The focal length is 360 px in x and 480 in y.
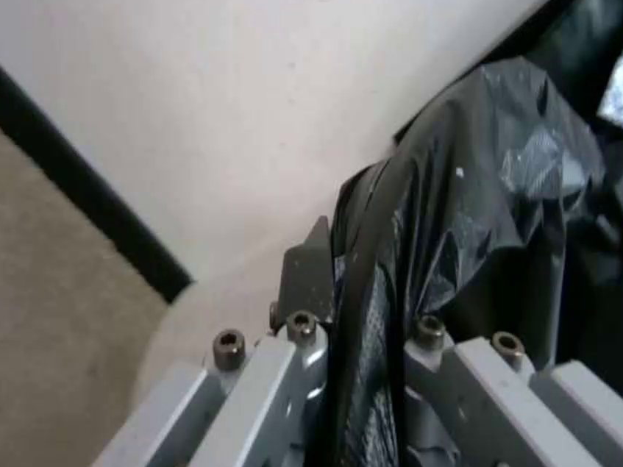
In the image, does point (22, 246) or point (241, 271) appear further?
point (241, 271)

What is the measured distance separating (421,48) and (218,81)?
25.3 centimetres

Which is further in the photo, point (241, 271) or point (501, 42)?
point (241, 271)

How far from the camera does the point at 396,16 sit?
430 millimetres

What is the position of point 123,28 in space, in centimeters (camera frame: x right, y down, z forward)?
(-22.2, -18.2, 42.9)

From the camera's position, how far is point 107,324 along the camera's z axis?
0.472 meters

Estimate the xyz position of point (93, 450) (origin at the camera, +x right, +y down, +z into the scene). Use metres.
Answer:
(-0.245, 0.183, 0.396)

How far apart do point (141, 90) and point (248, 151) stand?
0.143 metres

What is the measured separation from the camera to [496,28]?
0.440m

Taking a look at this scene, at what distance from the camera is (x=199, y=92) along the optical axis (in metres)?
0.457

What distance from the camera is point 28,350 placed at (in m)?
0.385

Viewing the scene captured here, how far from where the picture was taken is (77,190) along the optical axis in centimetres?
49.0

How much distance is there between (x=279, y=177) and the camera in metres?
0.503

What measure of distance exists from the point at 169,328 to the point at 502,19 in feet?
1.783

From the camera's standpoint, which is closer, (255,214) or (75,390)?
(75,390)

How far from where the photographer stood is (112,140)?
1.573ft

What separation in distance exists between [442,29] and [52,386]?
0.544 metres

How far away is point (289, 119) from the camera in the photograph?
47.3 centimetres

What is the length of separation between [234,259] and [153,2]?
27.2 centimetres

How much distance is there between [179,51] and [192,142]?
3.39 inches

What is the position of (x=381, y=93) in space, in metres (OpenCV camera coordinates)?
(0.090, -0.134, 0.462)
